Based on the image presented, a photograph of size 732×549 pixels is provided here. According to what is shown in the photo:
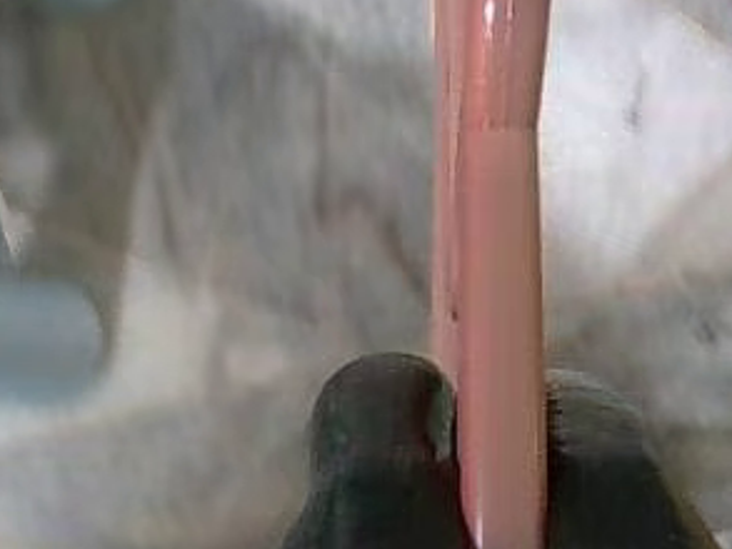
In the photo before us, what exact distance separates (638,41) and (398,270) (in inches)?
8.53

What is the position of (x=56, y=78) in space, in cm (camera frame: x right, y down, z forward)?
(-22.0, -13.7, 73.1)

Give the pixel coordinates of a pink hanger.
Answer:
[493,128]

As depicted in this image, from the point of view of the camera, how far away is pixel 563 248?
656 millimetres

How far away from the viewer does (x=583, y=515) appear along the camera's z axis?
0.07m

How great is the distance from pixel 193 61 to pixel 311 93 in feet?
0.29

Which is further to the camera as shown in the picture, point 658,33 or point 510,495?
point 658,33

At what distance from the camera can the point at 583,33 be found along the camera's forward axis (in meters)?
0.66

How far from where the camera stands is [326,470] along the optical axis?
75 mm

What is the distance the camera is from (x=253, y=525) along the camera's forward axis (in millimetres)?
684

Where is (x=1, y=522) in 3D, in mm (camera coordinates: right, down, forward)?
(-263, 180, 720)

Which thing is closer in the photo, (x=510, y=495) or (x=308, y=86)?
(x=510, y=495)

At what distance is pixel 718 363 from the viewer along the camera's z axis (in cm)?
63.6

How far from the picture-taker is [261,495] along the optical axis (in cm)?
68.4

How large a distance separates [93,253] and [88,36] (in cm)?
15.4

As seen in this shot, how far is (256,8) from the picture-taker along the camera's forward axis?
70.7 centimetres

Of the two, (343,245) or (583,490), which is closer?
(583,490)
